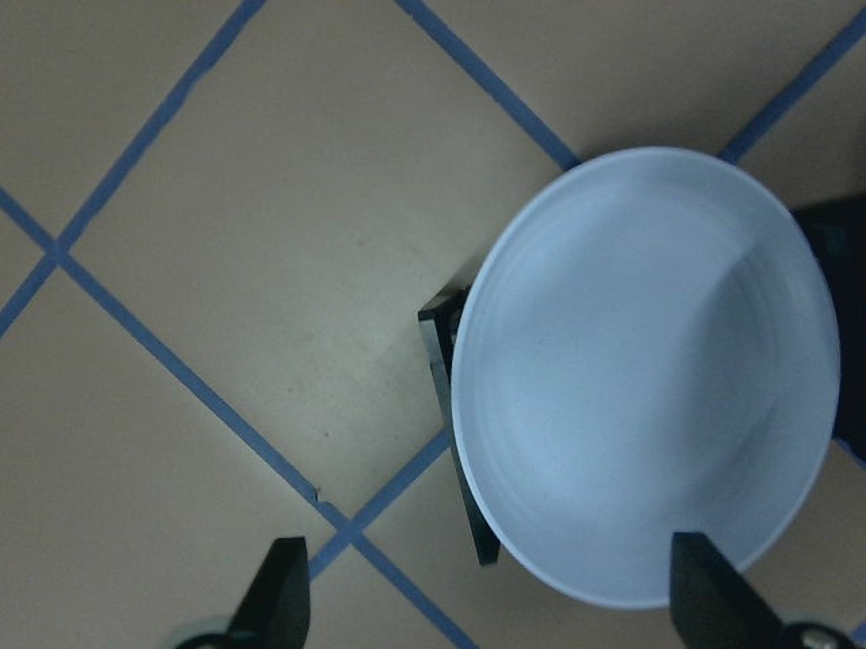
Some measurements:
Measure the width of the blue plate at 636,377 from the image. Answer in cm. 16.7 cm
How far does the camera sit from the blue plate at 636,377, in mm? 308 mm
